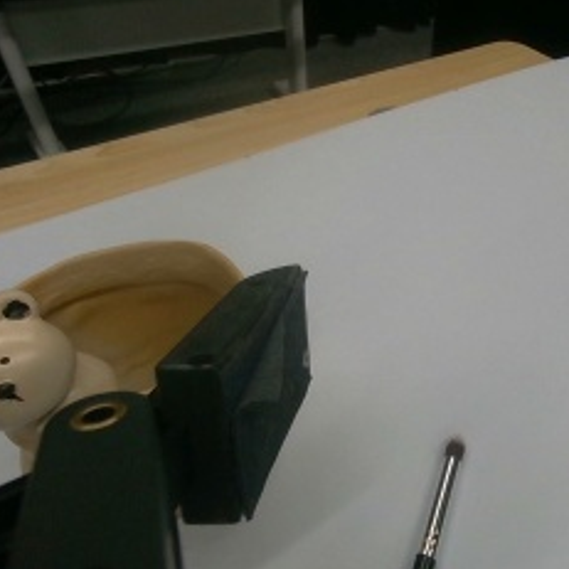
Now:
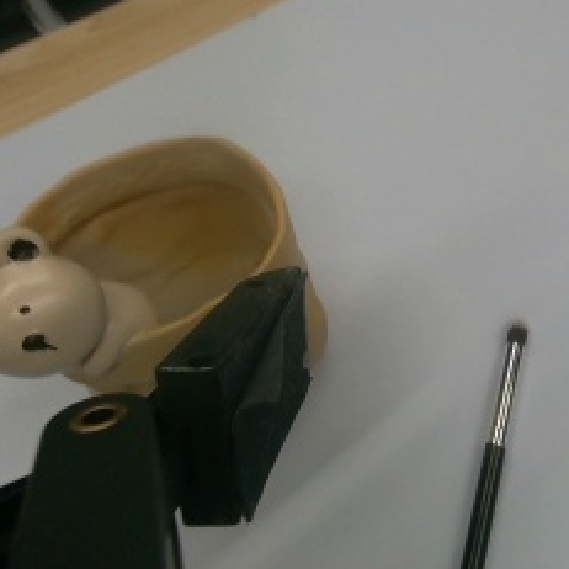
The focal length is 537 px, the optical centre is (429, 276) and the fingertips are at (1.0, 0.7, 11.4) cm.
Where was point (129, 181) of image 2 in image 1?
[114, 272]
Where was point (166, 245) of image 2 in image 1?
[133, 337]
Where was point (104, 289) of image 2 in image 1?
[78, 358]
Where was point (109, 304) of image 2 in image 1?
[78, 372]
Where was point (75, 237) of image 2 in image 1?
[54, 316]
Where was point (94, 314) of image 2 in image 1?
[64, 375]
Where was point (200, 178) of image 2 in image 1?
[179, 277]
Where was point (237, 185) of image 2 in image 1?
[212, 287]
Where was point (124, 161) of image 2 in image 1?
[115, 254]
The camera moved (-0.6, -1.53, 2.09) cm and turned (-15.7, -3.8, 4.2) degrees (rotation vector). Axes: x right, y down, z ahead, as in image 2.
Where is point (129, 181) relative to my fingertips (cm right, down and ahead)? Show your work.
Same point in image 1: (114, 272)
Lens distortion: small
Corrected for the turn = (114, 272) rotated by (15.7, 3.8, -4.2) degrees = (146, 146)
Parallax in y = 146 − 181 = -35 px
Pixels from centre = 146 − 276 = -130 px
Depth = (focal length × move down − pixels from centre × move ahead) ÷ parallax = (537 × (-1.53) − (-130) × 2.09) ÷ (-35) = (-821.61 − (-271.7)) ÷ (-35) = -549.91 ÷ (-35) = 15.7 cm
Right of the camera = (x − centre x) × depth ÷ focal length = (129 − 429) × 15.7 ÷ 537 = -8.8 cm
Down from the camera = (y − centre y) × depth ÷ focal length = (181 − 276) × 15.7 ÷ 537 = -2.8 cm
Offset = (right, down, depth) − fingertips = (-8.8, -2.8, 15.7) − (1.0, 0.7, 11.4) = (-9.8, -3.5, 4.3) cm
Is that point where the fingertips would close? no
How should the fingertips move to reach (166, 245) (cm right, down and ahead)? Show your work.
Same point in image 1: (133, 337)
Lens distortion: small
Corrected for the turn = (133, 337) rotated by (15.7, 3.8, -4.2) degrees = (177, 209)
Parallax in y = 209 − 245 = -36 px
Pixels from centre = 209 − 276 = -67 px
Depth = (focal length × move down − pixels from centre × move ahead) ÷ parallax = (537 × (-1.53) − (-67) × 2.09) ÷ (-36) = (-821.61 − (-140.03)) ÷ (-36) = -681.58 ÷ (-36) = 18.9 cm
Right of the camera = (x − centre x) × depth ÷ focal length = (166 − 429) × 18.9 ÷ 537 = -9.3 cm
Down from the camera = (y − centre y) × depth ÷ focal length = (245 − 276) × 18.9 ÷ 537 = -1.1 cm
Offset = (right, down, depth) − fingertips = (-9.3, -1.1, 18.9) − (1.0, 0.7, 11.4) = (-10.3, -1.8, 7.5) cm
Is that point where the fingertips would close? no
